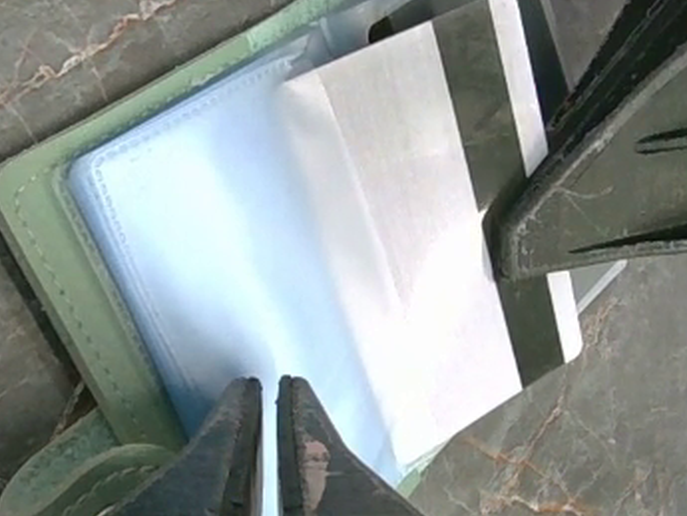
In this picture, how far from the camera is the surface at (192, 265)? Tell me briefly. Close to 0.144 m.
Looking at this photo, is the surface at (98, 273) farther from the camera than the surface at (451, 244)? No.
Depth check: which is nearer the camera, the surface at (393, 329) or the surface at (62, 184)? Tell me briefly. Should be the surface at (62, 184).
